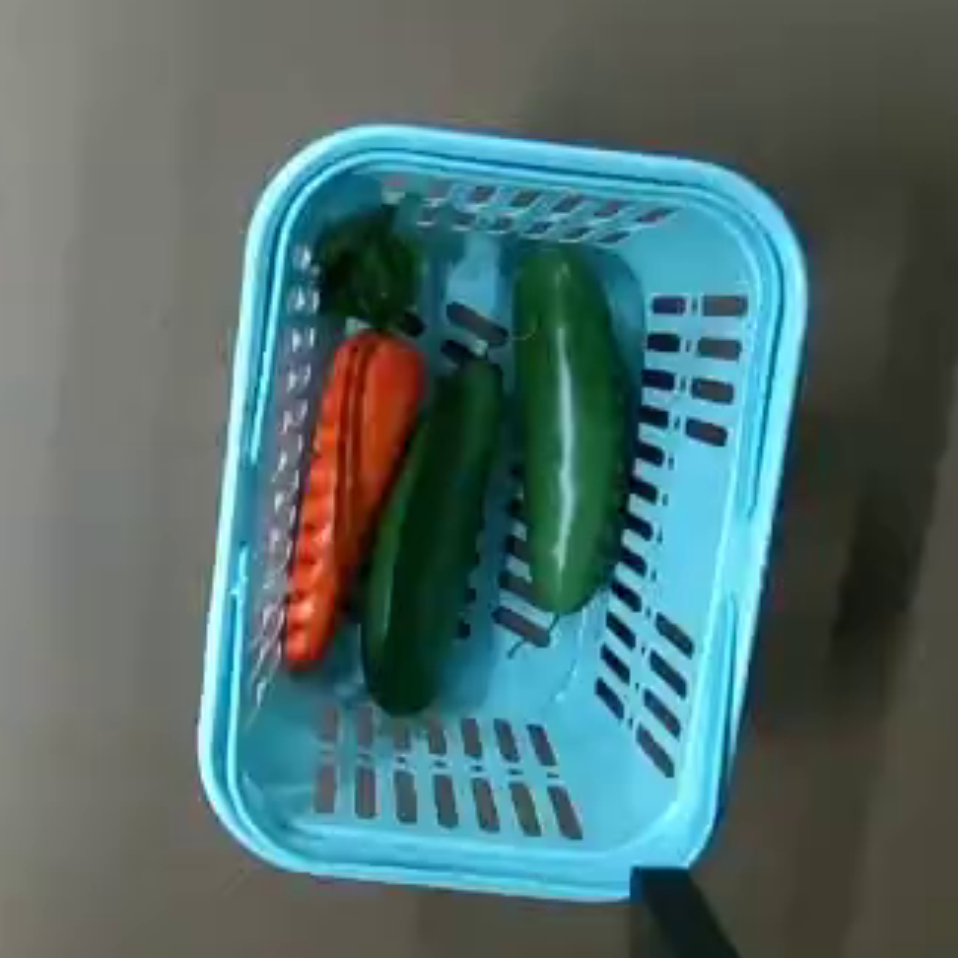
<question>What's the move from fingertips to the carrot, per gripper axis in inches? Answer in a sentence.</question>
<answer>It's 0.1 in right, 0.1 in up and 14.8 in forward.</answer>
